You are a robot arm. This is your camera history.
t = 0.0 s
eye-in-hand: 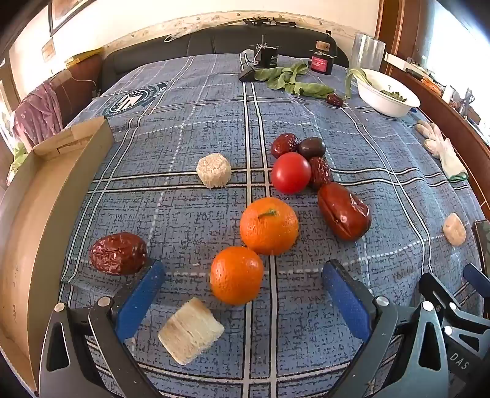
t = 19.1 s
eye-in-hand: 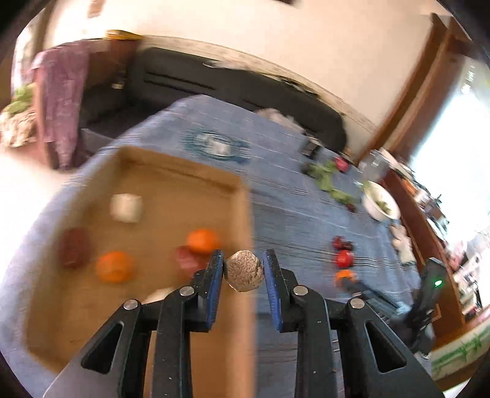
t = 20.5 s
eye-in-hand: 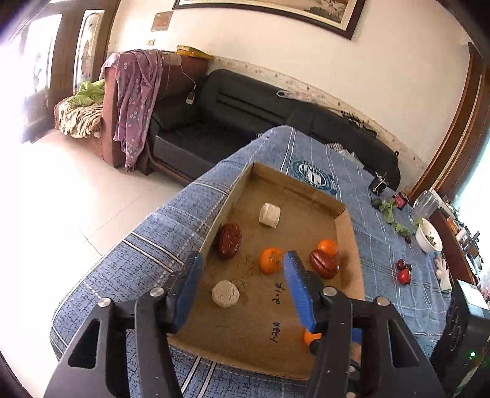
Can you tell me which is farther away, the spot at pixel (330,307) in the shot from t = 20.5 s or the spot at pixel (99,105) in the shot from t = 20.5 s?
The spot at pixel (99,105) in the shot from t = 20.5 s is the farther one.
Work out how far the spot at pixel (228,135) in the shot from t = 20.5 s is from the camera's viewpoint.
About 137.2 cm.
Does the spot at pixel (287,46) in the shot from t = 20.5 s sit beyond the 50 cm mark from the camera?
yes
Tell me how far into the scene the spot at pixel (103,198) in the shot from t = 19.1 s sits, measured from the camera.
The camera is 20.0 cm from the spot at pixel (103,198) in the shot from t = 19.1 s.
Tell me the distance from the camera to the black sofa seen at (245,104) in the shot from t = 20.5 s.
133.0 cm.
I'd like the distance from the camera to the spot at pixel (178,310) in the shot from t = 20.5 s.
Somewhere near 6.4 cm.
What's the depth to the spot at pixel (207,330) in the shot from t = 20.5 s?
That's 14.8 cm.
